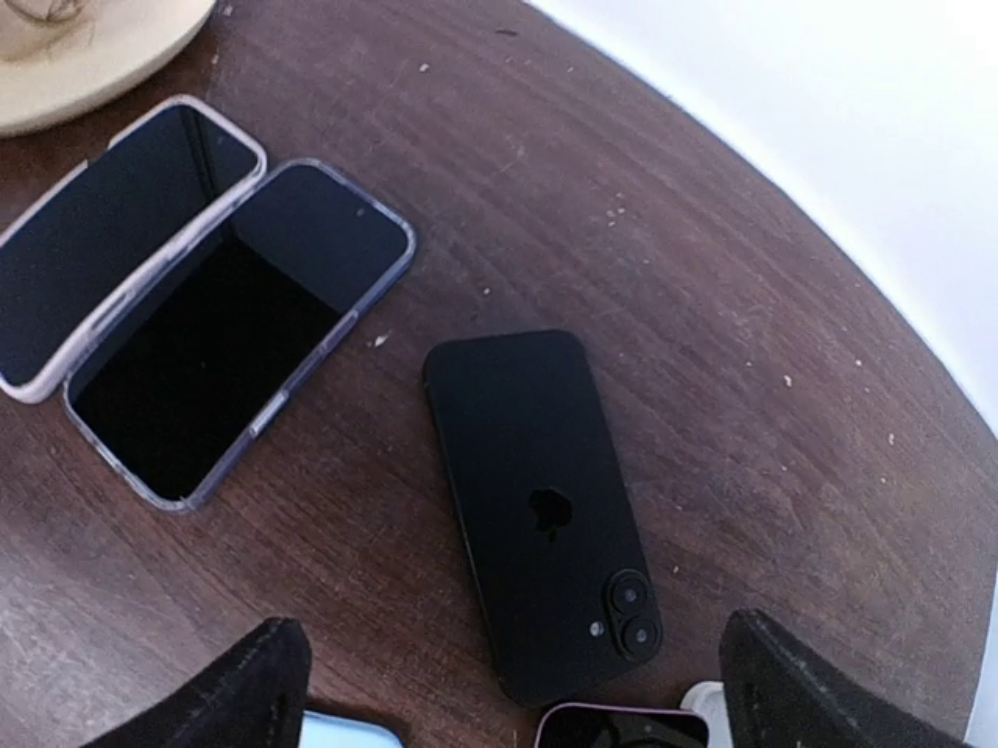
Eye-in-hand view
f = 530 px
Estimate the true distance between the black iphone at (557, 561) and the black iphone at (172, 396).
Approximately 15.5 centimetres.

